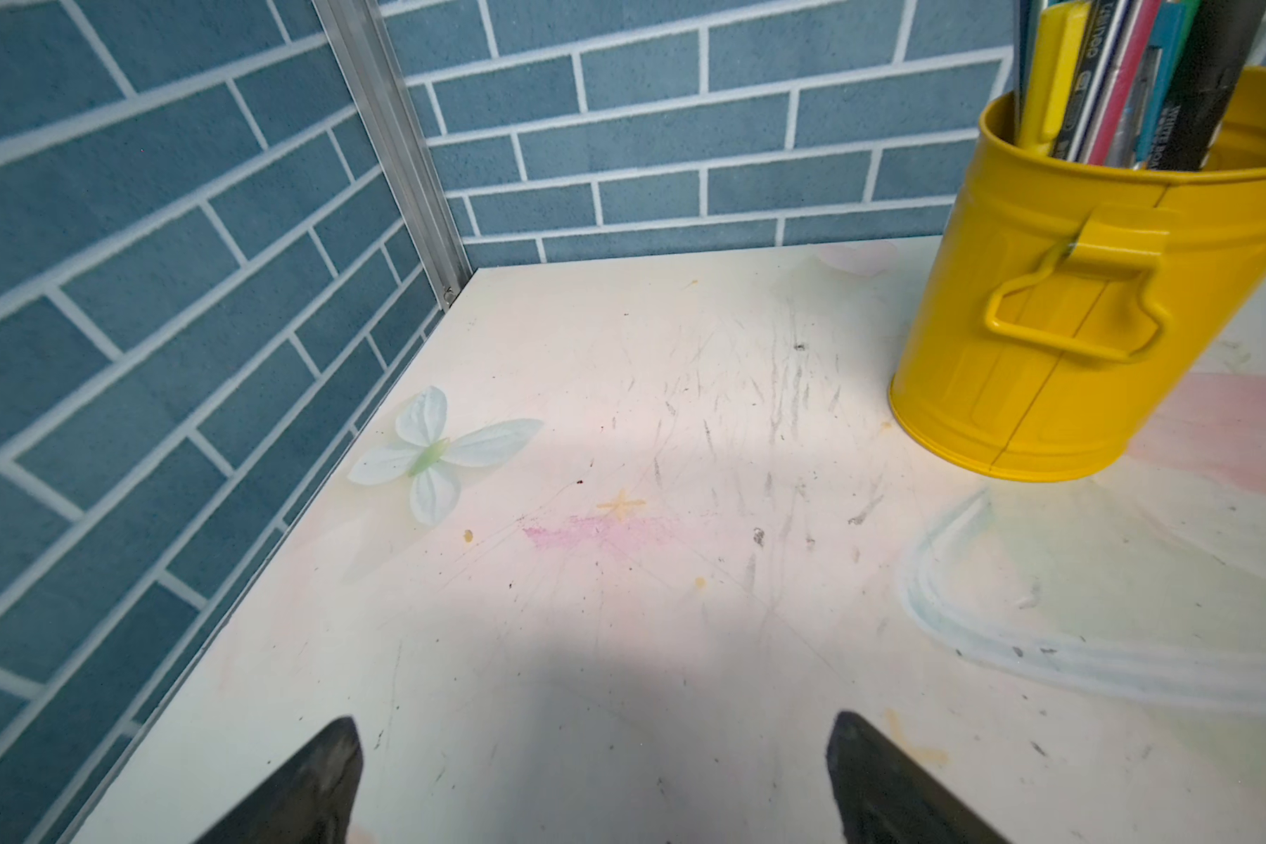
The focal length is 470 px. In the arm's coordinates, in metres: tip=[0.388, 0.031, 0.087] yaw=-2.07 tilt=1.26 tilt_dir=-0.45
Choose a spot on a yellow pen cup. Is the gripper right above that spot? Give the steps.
Yellow pen cup: at (1103, 293)
Going straight down, the gripper lands at: (632, 811)
Gap right in the image ≈ 0.160 m
Gap up in the image ≈ 0.102 m
Image right, in the arm's axes = (cos(yaw), sin(yaw)) = (cos(-2.07), sin(-2.07)) = (-0.479, -0.878)
Image up, in the arm's axes = (-sin(yaw), cos(yaw)) = (0.878, -0.479)
Move = gap right × image right + gap up × image up = 0.160 × (-0.479, -0.878) + 0.102 × (0.878, -0.479) = (0.013, -0.189) m
Target = tip + move = (0.388, 0.031) + (0.013, -0.189) = (0.401, -0.158) m
Distance to move = √(0.013² + (-0.189)²) = 0.189 m
Lined up (within 0.02 m)? 0.189 ≥ 0.02, so no
